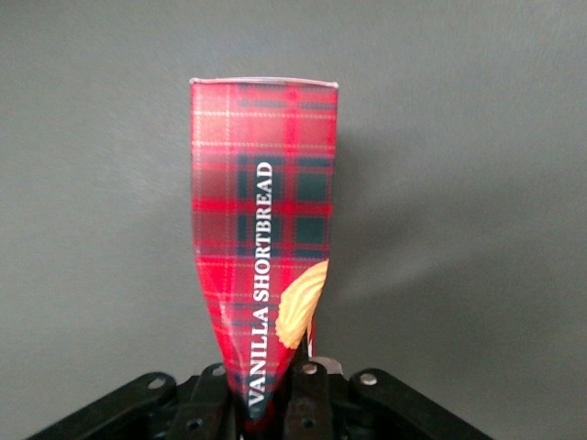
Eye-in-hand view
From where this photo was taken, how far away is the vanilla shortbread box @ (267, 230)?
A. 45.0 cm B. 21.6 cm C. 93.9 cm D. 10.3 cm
D.
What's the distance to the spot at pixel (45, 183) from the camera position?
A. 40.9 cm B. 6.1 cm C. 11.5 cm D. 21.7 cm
D.
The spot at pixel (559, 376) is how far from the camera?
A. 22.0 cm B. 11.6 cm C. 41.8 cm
A.
